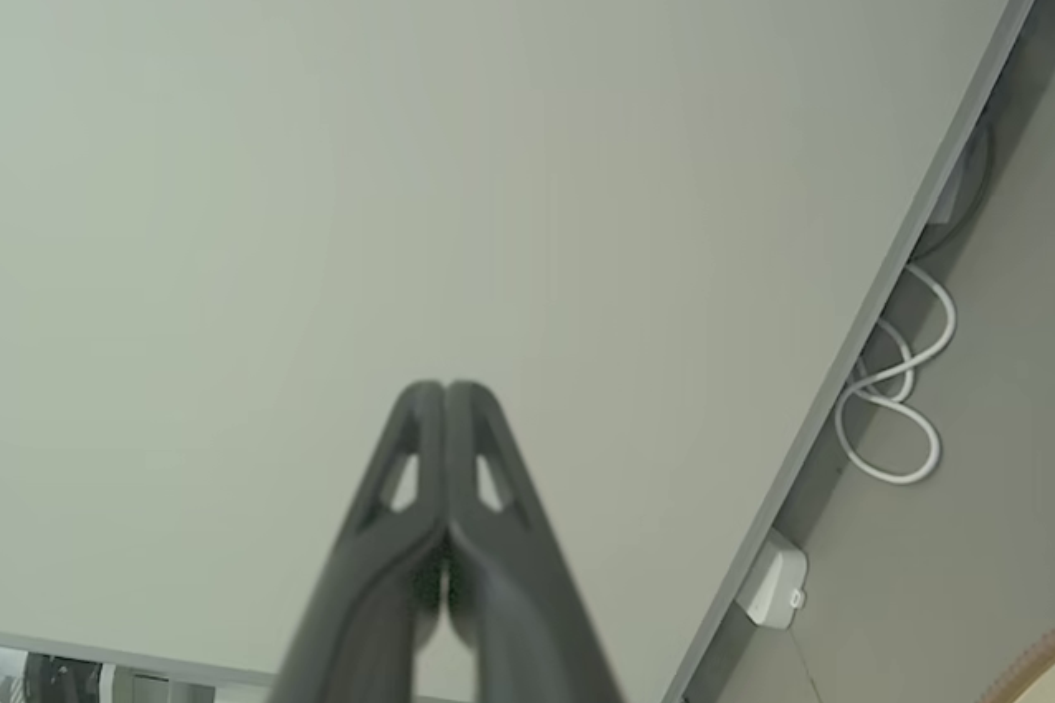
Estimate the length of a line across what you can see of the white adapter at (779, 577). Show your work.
True span ≈ 9.5 cm
Opposite edges: (758, 624), (794, 546)
Span in the image = √((794 − 758)² + (624 − 546)²) = 86 px
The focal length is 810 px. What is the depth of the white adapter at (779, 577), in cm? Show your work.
Distance = focal length × true span ÷ span in the image = 810 × 9.5 ÷ 86 = 89.5 cm
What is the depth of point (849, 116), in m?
0.652
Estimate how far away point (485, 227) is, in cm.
68.7
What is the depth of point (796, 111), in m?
0.648
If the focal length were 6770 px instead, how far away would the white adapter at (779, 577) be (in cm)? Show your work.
Distance = focal length × true span ÷ span in the image = 6770 × 9.5 ÷ 86 = 747.8 cm
